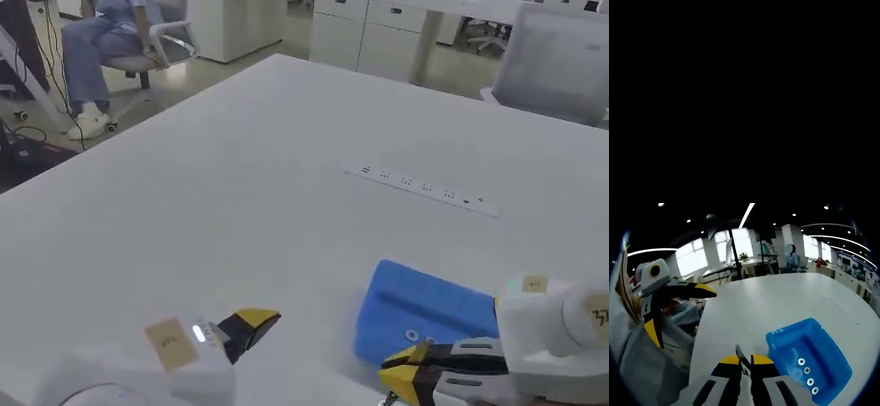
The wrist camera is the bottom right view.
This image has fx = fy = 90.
Prompt: From this vantage point, how far off is the container seen at x=791, y=330?
1: 3.2cm
2: 16.2cm
3: 9.4cm
4: 5.5cm
Response: 2

Prompt: If you measured from the camera, would pixel x=735, y=310 or pixel x=810, y=261 be closer?
1: pixel x=735, y=310
2: pixel x=810, y=261
Response: 1

Prompt: Would pixel x=739, y=294 be farther from the viewpoint than pixel x=791, y=372?
1: No
2: Yes
Response: 2

